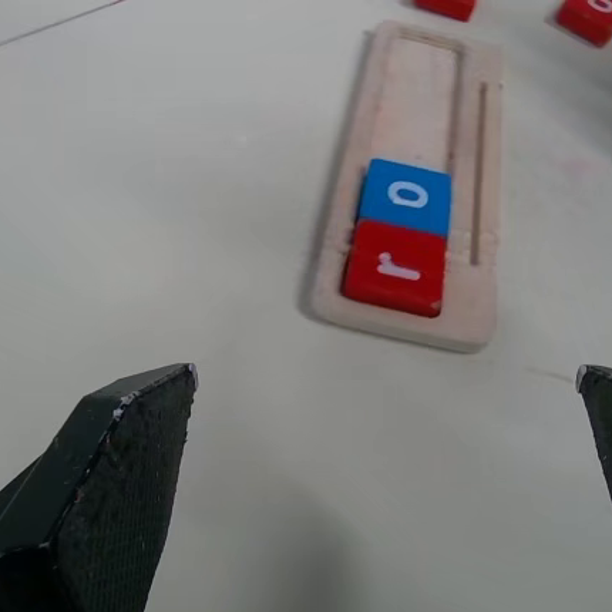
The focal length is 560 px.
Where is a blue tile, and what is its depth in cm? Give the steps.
Pixel: (404, 195)
Opposite edges: (363, 187), (451, 206)
Span in pixels = sqrt((451 - 363)^2 + (206 - 187)^2) = 90 px
Actual span ≈ 3.1 cm
Distance = focal length * actual span / span in pixels = 560 * 3.1 / 90 = 19.3 cm
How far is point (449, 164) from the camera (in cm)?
21.4
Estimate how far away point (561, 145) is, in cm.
22.7
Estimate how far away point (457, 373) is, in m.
0.17
